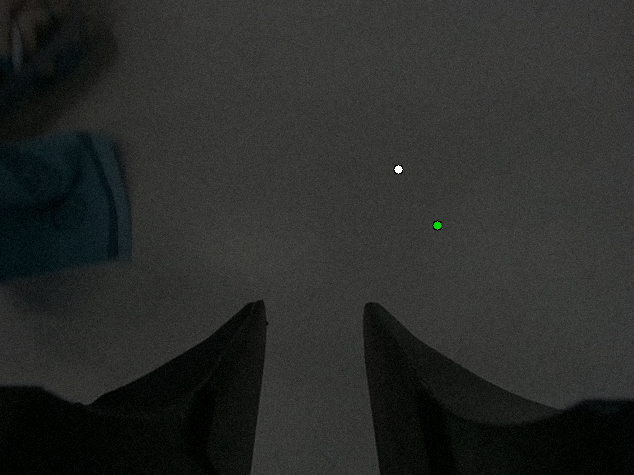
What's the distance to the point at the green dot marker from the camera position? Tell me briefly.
About 38.1 cm from the camera.

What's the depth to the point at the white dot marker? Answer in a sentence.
The camera is 39.9 cm from the point at the white dot marker.

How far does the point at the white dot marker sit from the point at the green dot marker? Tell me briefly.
Somewhere around 6.0 cm.

